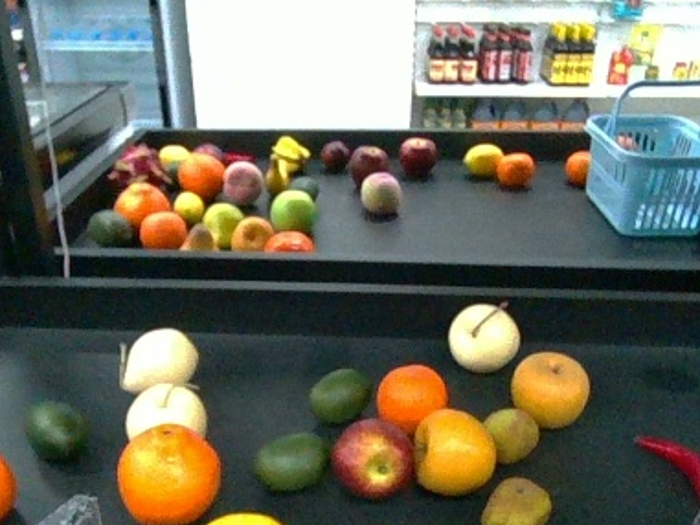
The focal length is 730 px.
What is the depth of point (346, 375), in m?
0.870
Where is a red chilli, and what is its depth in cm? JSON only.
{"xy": [684, 465], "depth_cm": 76.8}
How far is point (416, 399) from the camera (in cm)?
81.2
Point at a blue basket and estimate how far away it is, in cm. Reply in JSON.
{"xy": [656, 173], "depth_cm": 138.3}
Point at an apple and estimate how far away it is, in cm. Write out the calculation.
Location: (373, 456)
Edges: (331, 458), (412, 458)
Apparent span = 412 − 331 = 81 px
Actual span ≈ 8.1 cm
Depth = focal length × actual span ÷ apparent span = 730 × 8.1 ÷ 81 = 73.0 cm
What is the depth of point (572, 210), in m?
1.599
